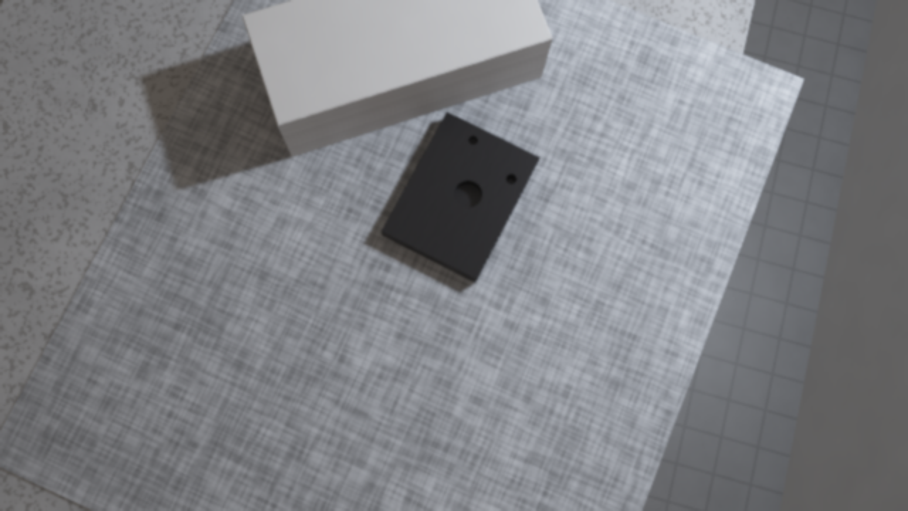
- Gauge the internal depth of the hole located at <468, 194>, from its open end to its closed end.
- 0.9 cm.
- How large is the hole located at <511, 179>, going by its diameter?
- 0.8 cm.
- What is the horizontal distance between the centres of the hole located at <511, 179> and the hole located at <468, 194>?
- 3.4 cm.
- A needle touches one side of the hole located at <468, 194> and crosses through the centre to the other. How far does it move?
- 2.1 cm.
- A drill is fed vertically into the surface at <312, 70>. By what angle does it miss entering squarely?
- 0°.
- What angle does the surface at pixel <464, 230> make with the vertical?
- 90°.
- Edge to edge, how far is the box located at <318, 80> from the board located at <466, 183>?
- 0.7 cm.
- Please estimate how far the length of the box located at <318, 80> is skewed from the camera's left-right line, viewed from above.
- 19°.
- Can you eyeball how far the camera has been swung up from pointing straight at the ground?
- 13°.
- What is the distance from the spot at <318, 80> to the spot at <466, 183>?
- 13.2 cm.
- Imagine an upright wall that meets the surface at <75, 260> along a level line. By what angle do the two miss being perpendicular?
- 0°.
